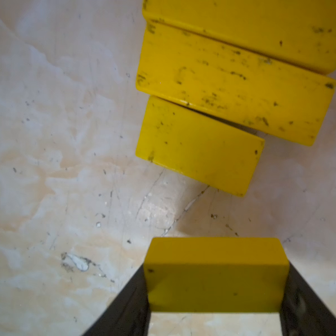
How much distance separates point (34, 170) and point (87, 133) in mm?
45

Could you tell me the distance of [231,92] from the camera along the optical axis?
0.09m

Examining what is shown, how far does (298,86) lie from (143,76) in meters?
0.07

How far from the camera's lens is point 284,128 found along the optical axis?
0.262ft

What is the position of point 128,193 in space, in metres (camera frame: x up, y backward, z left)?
(-0.015, -0.127, 0.023)

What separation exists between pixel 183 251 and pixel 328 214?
87 millimetres

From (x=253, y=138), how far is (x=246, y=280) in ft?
0.20

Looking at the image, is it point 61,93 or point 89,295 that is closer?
point 61,93

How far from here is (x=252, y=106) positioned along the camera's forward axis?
83 millimetres

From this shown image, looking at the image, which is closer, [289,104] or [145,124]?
[289,104]

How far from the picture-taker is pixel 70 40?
11.8 centimetres

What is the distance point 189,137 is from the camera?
0.09m

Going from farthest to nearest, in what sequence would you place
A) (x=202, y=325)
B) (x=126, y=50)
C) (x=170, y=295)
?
(x=202, y=325), (x=126, y=50), (x=170, y=295)

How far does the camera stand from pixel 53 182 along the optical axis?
14.0 centimetres

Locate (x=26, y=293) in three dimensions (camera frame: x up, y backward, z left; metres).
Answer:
(-0.087, -0.167, 0.101)

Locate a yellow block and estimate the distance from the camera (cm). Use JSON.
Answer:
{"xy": [216, 282], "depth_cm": 7.8}

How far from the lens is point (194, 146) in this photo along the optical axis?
94 millimetres

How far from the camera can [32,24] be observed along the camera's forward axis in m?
0.12
